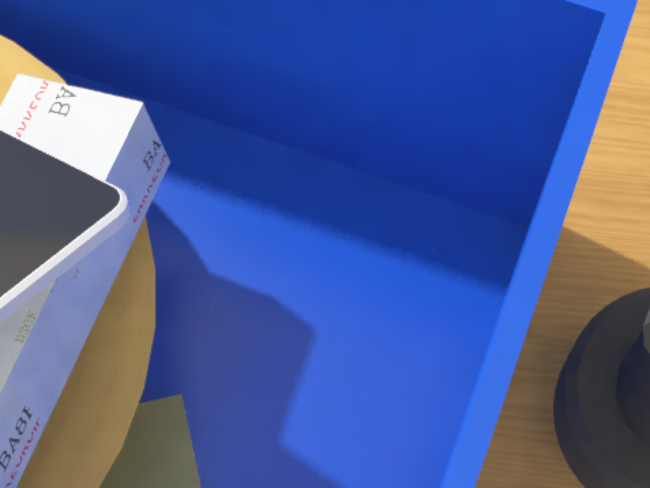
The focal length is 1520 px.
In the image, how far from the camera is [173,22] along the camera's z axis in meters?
0.553

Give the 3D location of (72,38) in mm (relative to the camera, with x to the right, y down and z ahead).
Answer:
(-98, -80, 596)

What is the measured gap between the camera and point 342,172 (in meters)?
0.612

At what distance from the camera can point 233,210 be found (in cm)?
60.5

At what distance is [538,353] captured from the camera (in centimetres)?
58.7

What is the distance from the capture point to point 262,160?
0.613 meters

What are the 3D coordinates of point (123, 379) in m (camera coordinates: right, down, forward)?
(-0.069, 0.047, 0.521)

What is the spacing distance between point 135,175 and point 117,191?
0.150ft

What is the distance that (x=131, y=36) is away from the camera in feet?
1.889

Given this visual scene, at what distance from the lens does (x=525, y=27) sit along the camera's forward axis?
471mm

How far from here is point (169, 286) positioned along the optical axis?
593 millimetres

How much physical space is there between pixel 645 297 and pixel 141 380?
0.615ft

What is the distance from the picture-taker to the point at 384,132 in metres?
0.573

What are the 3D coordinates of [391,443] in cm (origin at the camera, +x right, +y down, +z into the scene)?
(2.5, 7.5, 57.0)

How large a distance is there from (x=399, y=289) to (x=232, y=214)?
0.240 feet
